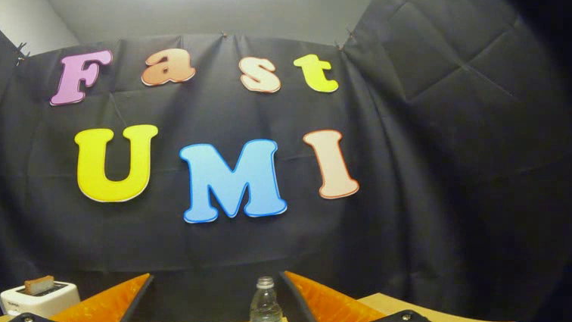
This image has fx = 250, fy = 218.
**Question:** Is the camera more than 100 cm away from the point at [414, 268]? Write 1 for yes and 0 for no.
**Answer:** 0

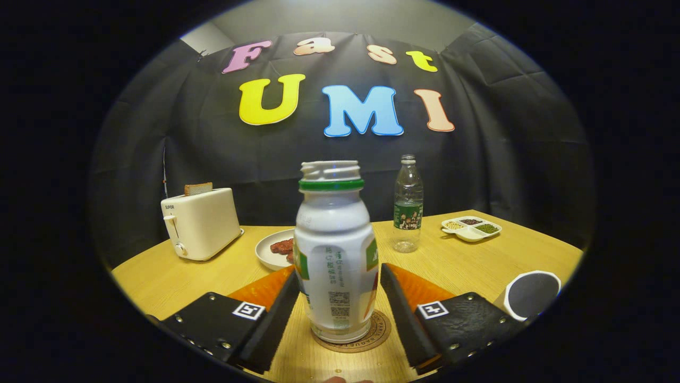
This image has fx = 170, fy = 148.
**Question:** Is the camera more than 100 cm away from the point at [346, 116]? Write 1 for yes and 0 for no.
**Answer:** 0

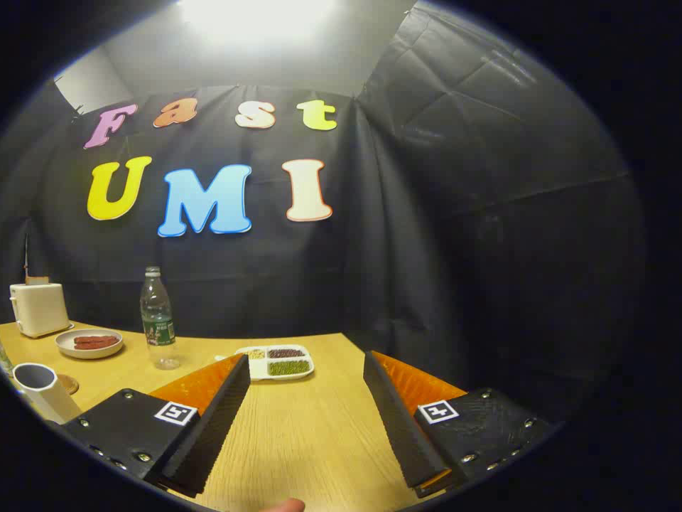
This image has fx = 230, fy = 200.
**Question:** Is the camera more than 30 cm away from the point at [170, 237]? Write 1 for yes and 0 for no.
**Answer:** 1

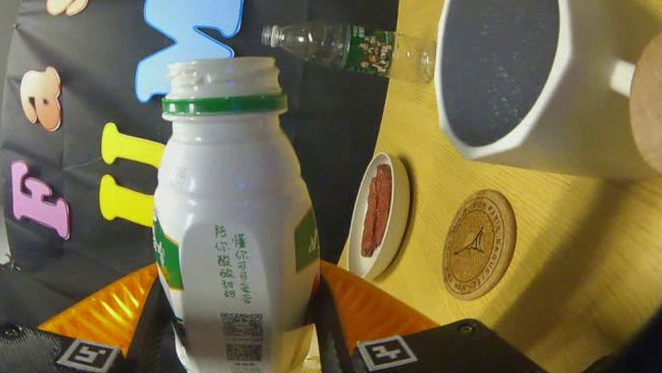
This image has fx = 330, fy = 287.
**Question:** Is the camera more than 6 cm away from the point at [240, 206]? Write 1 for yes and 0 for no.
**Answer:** 1

